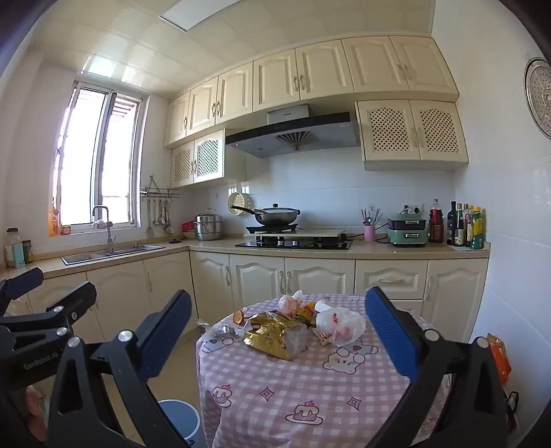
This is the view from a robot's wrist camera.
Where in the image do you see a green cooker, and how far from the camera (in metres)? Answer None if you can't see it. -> (408, 232), 1.03 metres
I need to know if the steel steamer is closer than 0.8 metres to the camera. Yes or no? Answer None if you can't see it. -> no
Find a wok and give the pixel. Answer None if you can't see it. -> (277, 215)
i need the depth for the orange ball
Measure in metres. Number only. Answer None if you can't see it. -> None
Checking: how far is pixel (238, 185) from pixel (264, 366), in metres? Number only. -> 1.85
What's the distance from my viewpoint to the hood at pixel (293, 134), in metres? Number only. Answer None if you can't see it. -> 1.33
